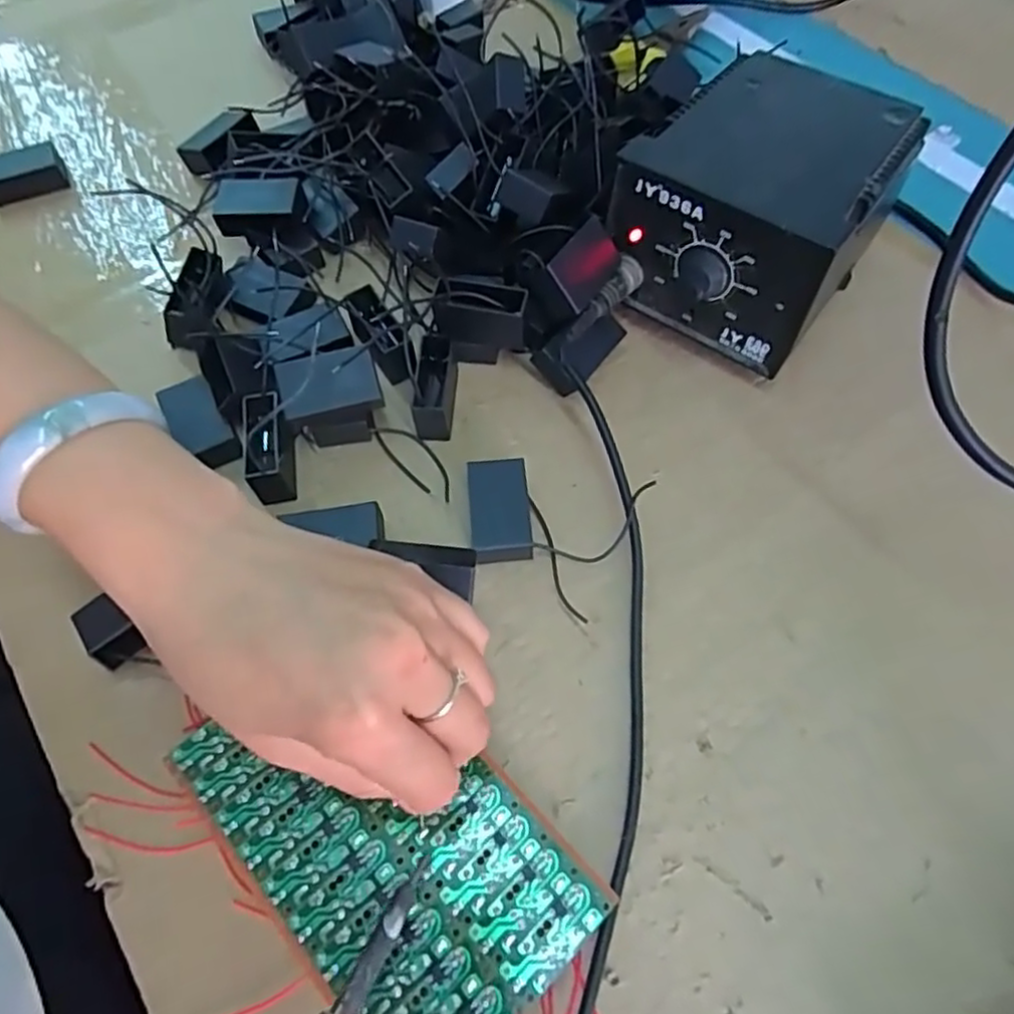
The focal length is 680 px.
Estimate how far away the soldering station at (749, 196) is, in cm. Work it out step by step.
Opposite edges: (823, 71), (683, 334)
Real span ≈ 16.0 cm
Span in pixels = √((823 − 683)² + (334 − 71)²) = 298 px
Distance = focal length × real span ÷ span in pixels = 680 × 16.0 ÷ 298 = 36.5 cm
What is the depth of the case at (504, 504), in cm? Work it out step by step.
Opposite edges: (495, 460), (504, 561)
Real span ≈ 4.9 cm
Span in pixels = √((504 − 495)² + (561 − 460)²) = 101 px
Distance = focal length × real span ÷ span in pixels = 680 × 4.9 ÷ 101 = 33.0 cm
